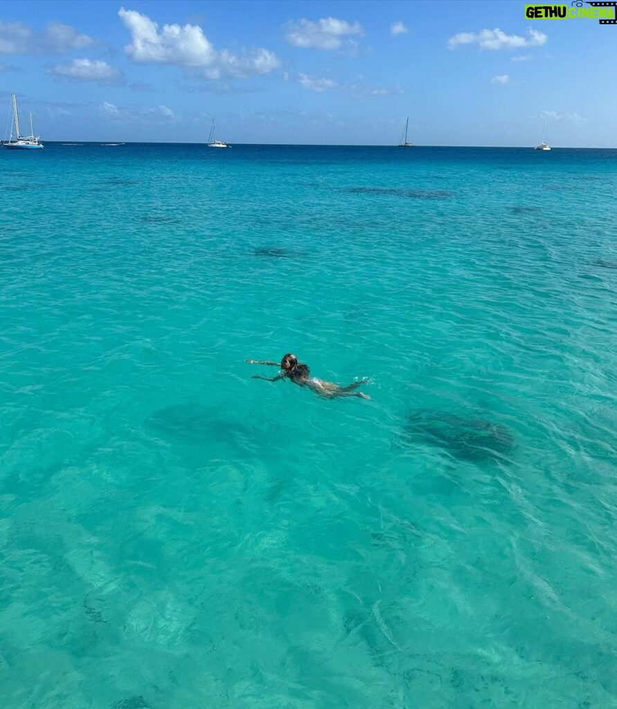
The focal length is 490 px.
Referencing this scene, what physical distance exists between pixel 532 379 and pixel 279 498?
917 cm

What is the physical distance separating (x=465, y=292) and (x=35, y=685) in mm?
21395

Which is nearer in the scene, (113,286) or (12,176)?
(113,286)

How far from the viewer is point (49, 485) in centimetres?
1090

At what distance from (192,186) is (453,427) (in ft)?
204

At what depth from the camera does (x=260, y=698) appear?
277 inches

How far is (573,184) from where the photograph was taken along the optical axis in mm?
77500

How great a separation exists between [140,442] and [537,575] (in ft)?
30.3

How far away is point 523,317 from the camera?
20312mm

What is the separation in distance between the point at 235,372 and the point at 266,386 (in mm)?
1454

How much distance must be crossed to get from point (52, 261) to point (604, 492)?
89.7 ft

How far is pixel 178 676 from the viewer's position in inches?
287

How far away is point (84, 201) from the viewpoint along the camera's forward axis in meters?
49.4

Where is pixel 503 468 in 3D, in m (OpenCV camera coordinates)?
(4.53, 2.65, 11.52)

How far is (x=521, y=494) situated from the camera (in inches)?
423

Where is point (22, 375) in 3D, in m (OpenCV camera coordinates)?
(-8.81, 0.65, 15.24)

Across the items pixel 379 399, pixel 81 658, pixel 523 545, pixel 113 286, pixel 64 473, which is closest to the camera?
pixel 81 658

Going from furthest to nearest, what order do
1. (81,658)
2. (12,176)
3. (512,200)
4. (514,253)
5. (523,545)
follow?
(12,176) > (512,200) > (514,253) > (523,545) > (81,658)

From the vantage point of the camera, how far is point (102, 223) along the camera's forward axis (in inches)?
1511

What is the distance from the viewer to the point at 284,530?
991 centimetres

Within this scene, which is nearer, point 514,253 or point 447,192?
point 514,253

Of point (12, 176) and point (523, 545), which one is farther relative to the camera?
point (12, 176)

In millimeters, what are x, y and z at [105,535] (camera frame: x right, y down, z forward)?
(-3943, 3519, 9617)
